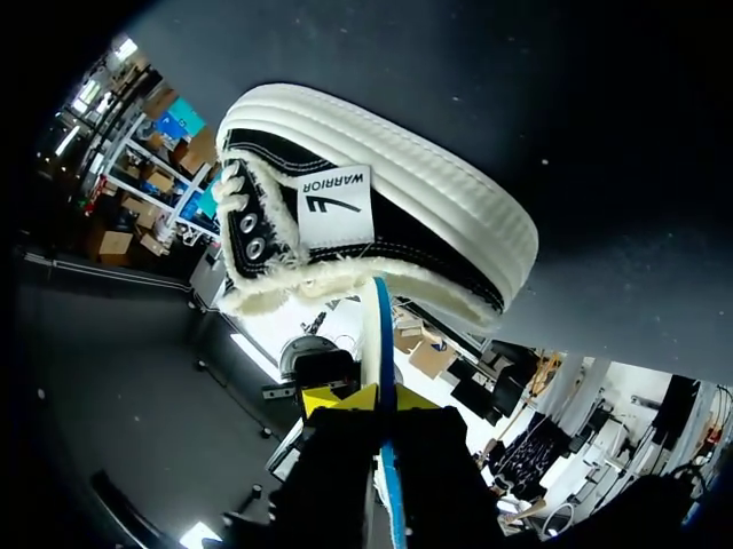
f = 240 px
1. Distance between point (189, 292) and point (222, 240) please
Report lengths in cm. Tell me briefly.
Straight line: 394.9 centimetres.
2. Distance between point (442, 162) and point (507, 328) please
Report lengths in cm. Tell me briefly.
Straight line: 24.1 centimetres.
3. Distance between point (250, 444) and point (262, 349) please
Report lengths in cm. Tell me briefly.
Straight line: 137.5 centimetres.
